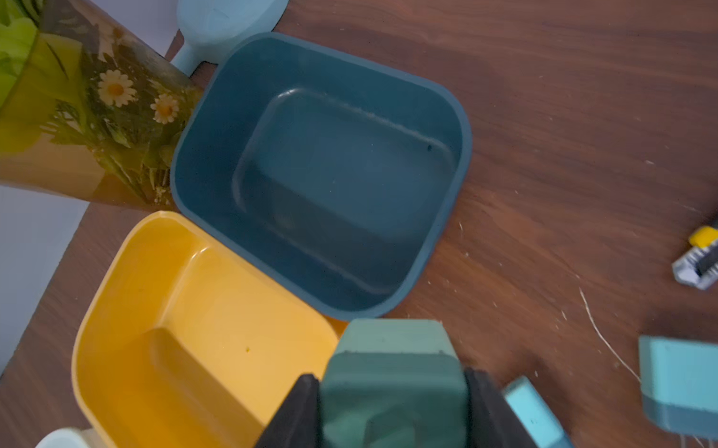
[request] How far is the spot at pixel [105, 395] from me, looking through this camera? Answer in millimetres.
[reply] approx. 292 millimetres
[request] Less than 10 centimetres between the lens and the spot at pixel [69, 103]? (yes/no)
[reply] no
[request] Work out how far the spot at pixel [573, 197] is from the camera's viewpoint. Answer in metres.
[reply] approx. 0.238 metres
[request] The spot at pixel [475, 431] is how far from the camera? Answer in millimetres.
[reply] approx. 77 millimetres
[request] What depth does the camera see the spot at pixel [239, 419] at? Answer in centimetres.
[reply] approx. 29.6 centimetres
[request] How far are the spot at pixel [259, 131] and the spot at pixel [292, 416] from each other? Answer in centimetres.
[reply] approx. 32.6 centimetres
